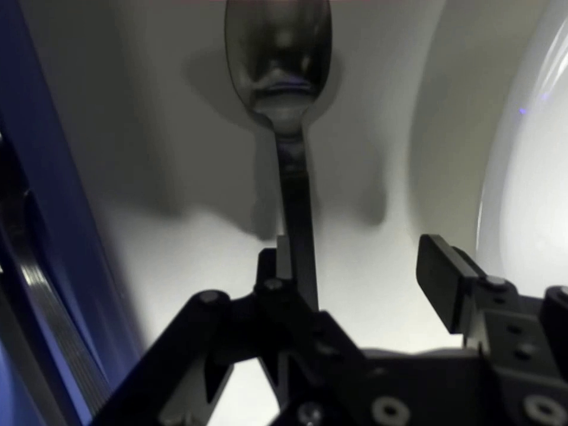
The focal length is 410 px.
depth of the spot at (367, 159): 18.2 cm
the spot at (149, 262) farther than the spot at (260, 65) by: 3.8 cm
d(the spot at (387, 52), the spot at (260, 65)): 6.0 cm
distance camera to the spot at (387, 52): 16.8 cm
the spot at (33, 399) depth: 17.8 cm
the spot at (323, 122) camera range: 17.3 cm
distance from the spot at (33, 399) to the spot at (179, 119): 13.9 cm
